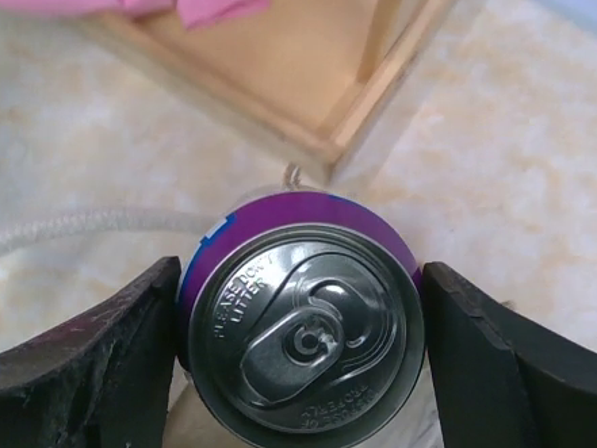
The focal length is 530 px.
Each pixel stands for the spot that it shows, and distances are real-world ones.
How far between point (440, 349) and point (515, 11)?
0.46m

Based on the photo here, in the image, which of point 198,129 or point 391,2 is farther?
point 198,129

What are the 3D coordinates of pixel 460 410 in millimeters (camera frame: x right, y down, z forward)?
(33, 38, 107)

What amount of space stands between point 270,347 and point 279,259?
2.0 cm

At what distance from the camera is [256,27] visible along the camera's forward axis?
46.1cm

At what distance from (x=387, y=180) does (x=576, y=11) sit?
0.870 feet

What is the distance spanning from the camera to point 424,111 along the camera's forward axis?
1.493 ft

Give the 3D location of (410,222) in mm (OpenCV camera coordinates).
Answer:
(92, -1, 432)

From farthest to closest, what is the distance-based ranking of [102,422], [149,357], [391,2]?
[391,2], [149,357], [102,422]

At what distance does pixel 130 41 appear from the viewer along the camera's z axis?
40.2 centimetres

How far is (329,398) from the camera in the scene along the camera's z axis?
124mm

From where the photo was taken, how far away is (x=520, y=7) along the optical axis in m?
0.48

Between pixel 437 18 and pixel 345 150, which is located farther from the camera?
pixel 437 18

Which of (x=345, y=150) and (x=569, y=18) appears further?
(x=569, y=18)

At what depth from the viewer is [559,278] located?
0.43 meters

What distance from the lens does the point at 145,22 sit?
0.46 meters

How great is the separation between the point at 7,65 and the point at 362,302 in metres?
0.44

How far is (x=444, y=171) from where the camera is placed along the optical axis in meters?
0.44

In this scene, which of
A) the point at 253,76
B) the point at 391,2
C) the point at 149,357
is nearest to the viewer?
the point at 149,357

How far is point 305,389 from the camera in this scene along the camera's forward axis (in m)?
0.12

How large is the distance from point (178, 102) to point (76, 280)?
164 millimetres

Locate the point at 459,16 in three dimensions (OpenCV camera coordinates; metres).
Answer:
(0.151, -0.194, 0.479)

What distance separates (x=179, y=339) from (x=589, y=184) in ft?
1.41
